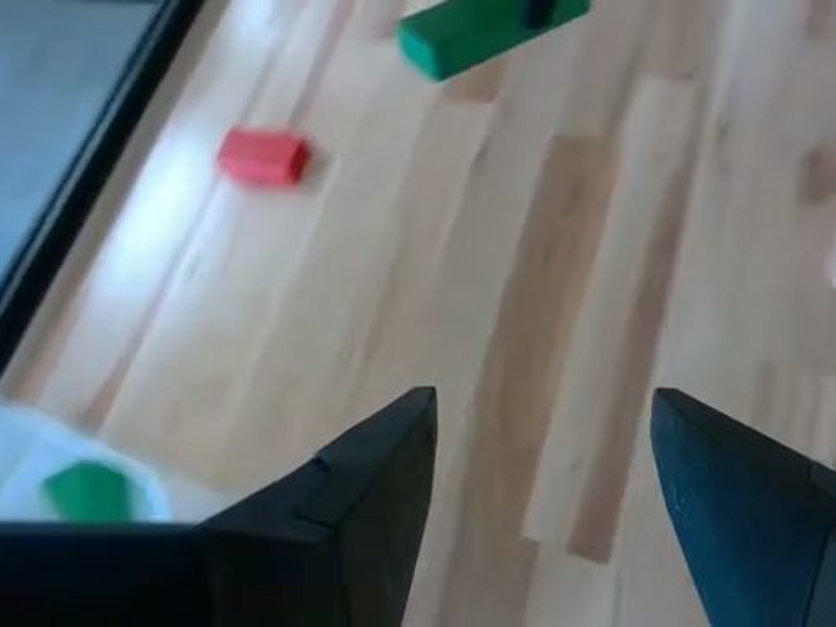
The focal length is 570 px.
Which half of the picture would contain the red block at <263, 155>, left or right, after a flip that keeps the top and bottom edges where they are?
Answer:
right
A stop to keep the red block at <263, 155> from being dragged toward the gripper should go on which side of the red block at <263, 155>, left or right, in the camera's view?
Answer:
right
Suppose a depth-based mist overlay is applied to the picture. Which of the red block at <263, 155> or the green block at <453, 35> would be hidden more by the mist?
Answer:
the red block
